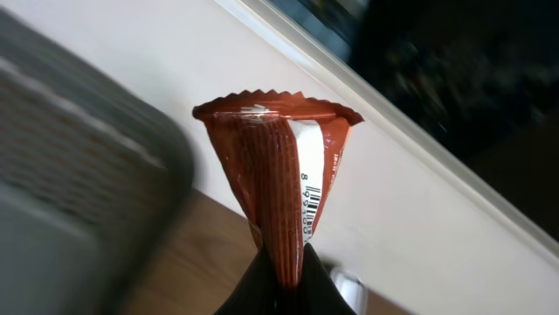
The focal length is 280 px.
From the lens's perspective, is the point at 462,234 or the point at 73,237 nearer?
the point at 73,237

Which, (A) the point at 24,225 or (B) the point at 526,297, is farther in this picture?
(B) the point at 526,297

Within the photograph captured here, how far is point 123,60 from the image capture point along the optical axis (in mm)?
432

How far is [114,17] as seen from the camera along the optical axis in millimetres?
391

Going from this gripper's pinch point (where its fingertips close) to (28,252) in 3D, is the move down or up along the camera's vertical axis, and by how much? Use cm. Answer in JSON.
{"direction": "down", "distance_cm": 8.9}

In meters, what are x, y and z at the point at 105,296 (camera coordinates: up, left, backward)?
(-0.201, 0.257, -0.409)

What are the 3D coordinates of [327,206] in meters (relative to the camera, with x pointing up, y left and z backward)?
(-0.095, -0.091, -0.561)

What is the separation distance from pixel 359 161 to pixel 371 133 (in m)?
0.058

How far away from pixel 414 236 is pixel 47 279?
2.004 feet

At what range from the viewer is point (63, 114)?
29.6 centimetres

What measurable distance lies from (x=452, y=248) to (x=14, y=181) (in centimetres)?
75.2

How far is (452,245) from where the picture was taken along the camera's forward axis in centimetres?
57.3

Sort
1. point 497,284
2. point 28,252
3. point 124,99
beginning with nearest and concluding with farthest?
point 124,99
point 28,252
point 497,284

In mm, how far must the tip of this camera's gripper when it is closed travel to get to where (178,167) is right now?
225

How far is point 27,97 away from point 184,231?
328 millimetres

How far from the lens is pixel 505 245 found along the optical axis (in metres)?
0.549

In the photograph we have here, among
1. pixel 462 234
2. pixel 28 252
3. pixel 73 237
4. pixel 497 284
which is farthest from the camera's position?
pixel 497 284

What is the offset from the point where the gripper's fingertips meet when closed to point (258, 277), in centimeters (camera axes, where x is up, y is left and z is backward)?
(0.4, 0.5, 2.6)

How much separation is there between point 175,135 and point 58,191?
212 millimetres

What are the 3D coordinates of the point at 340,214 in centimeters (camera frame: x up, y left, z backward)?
(-11.4, -11.8, -57.1)

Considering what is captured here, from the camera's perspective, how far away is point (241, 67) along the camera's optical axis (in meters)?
0.408

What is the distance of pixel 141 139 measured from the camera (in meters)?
0.300

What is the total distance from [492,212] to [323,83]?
39.3 centimetres

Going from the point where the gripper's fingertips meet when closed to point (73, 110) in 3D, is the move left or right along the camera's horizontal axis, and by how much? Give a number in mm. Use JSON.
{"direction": "left", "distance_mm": 215}

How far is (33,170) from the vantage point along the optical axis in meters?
0.357

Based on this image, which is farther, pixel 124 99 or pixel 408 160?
pixel 408 160

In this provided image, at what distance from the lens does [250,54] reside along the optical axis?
0.394m
